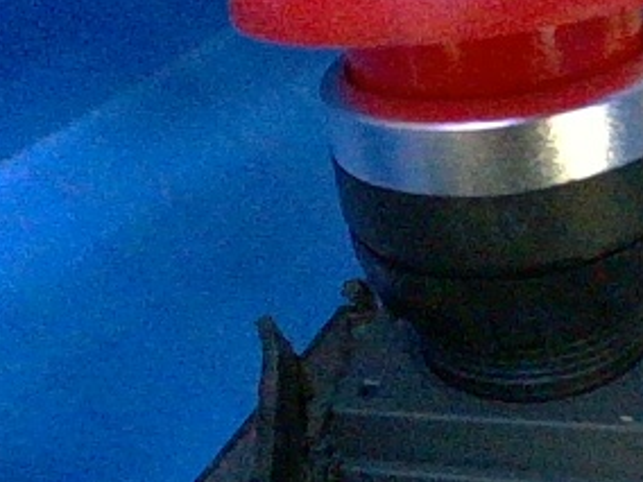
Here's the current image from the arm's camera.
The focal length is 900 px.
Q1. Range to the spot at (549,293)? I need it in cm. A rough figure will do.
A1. 7

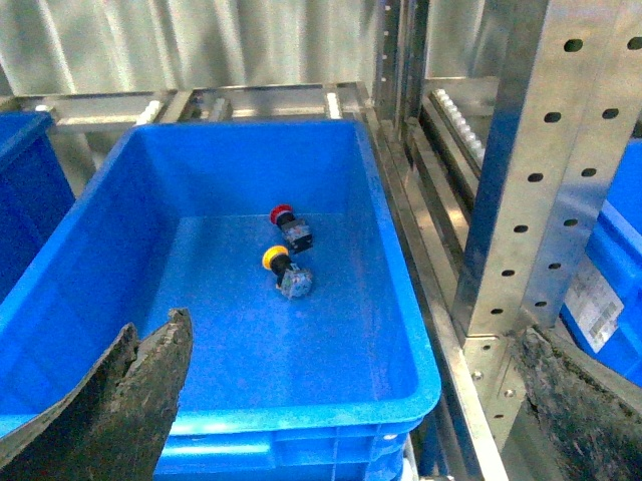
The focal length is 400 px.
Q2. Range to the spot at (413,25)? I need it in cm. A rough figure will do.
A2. 86

